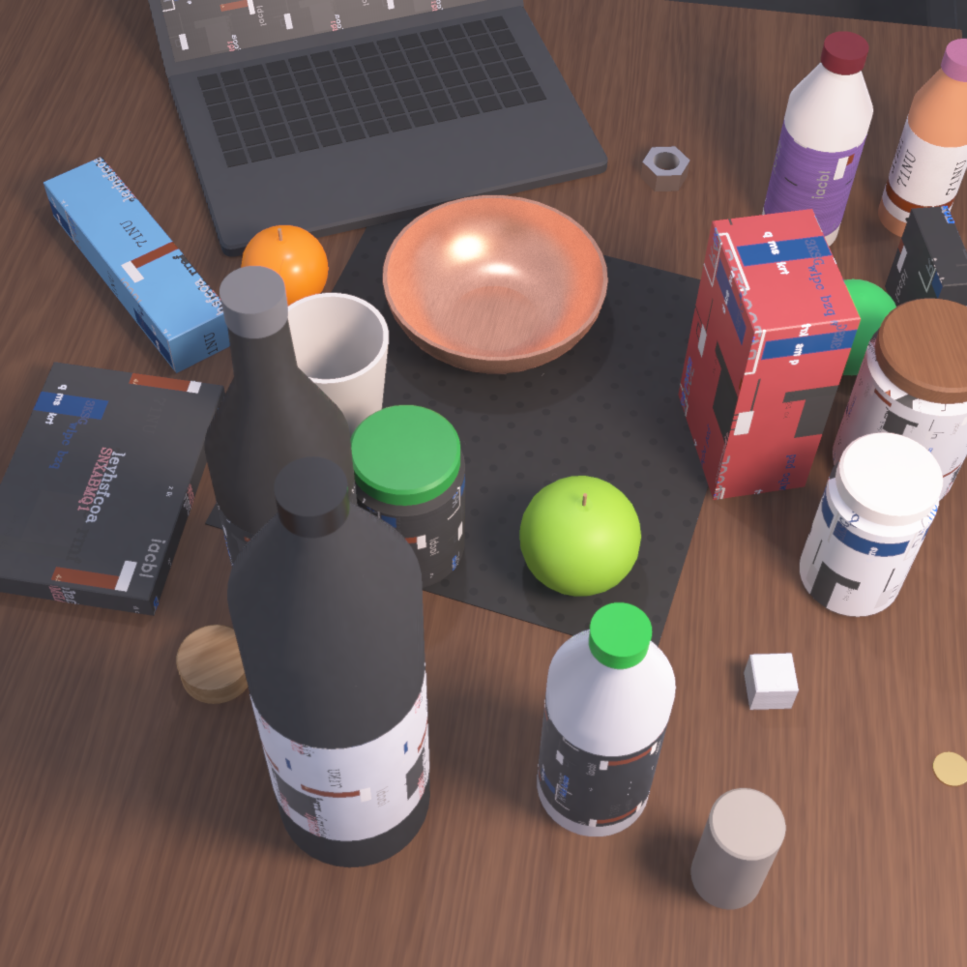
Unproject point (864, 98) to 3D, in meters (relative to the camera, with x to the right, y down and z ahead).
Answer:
(0.263, -0.266, 1.013)

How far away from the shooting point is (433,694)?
2.926ft

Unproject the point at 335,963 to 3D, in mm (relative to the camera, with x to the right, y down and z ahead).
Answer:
(-81, 261, 797)

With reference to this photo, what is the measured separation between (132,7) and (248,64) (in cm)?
14.1

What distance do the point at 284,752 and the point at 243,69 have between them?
683 mm

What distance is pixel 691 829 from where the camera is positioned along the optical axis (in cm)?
84.4

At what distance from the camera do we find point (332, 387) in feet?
2.94

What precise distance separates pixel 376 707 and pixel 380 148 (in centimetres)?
60.0

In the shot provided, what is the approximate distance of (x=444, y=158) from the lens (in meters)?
1.15

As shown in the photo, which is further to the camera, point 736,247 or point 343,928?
point 736,247

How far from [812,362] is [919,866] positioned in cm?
29.7

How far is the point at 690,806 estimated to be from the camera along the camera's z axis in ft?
2.80

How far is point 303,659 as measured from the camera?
2.087 ft

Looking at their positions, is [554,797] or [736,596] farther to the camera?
[736,596]

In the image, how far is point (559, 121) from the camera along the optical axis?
1.18 meters

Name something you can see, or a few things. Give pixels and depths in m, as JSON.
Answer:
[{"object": "bottle", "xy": [336, 668], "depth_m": 0.638}]

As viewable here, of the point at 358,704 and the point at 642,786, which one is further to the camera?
the point at 642,786

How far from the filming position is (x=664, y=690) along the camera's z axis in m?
0.74
